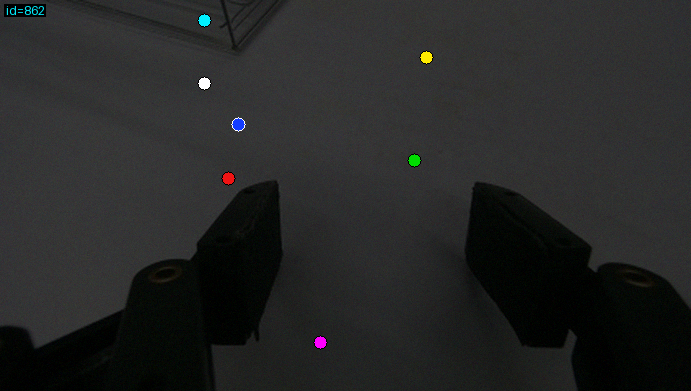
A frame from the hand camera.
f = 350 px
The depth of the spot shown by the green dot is 5.6 inches.
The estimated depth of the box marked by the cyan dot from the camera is 7.2 inches.
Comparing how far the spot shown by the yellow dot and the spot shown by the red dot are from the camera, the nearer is the spot shown by the red dot.
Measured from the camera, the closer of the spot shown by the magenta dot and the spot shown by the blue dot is the spot shown by the magenta dot.
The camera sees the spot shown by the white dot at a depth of 6.3 inches.
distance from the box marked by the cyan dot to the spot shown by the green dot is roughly 5.3 inches
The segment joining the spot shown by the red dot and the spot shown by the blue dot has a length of 1.1 inches.
